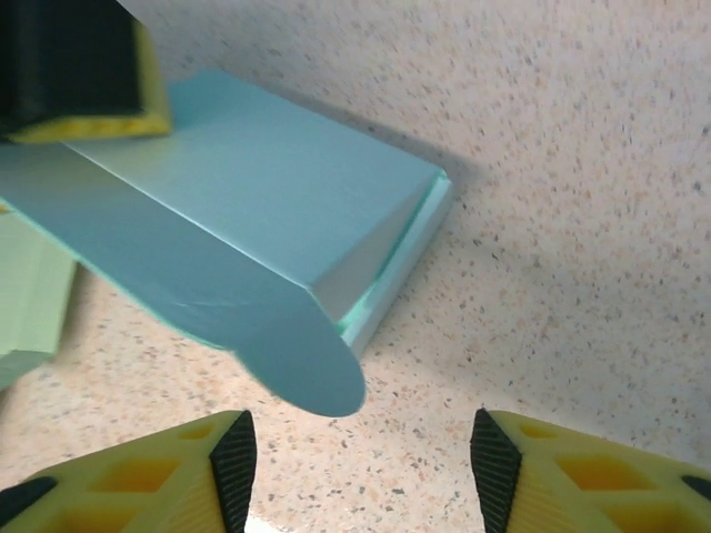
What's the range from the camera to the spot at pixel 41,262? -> It's about 10.6 inches away.
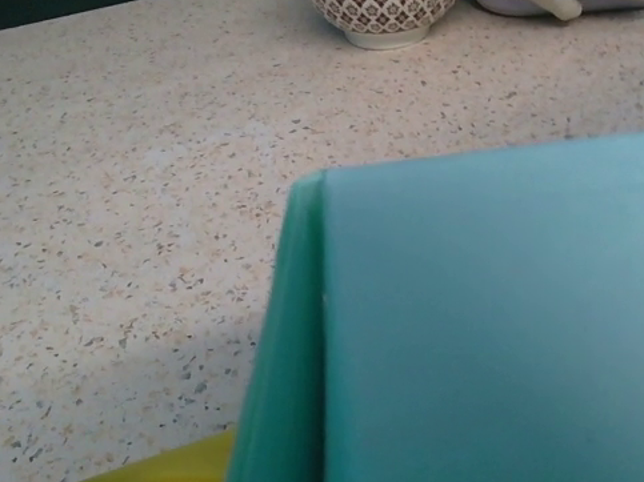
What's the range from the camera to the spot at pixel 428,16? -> It's about 11.3 inches away.
